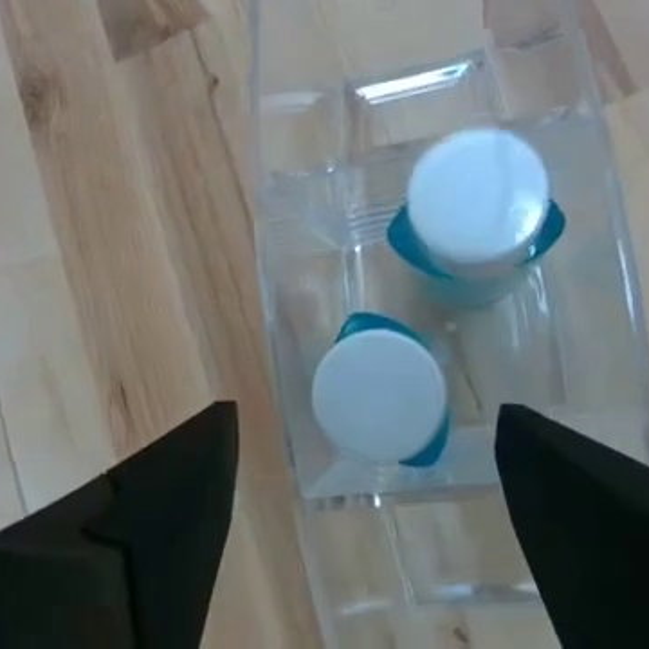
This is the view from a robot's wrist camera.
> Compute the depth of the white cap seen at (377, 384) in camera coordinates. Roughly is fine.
0.10 metres
